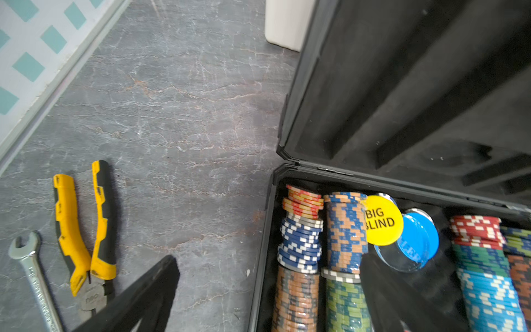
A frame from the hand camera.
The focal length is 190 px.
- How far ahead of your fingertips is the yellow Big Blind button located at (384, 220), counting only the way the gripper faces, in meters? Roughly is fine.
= 0.09
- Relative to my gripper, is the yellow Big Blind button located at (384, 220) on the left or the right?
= right
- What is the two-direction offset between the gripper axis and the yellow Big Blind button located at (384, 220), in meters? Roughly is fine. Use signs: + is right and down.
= [0.13, 0.06]
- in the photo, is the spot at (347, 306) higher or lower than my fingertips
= lower
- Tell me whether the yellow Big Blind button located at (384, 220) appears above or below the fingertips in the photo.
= above
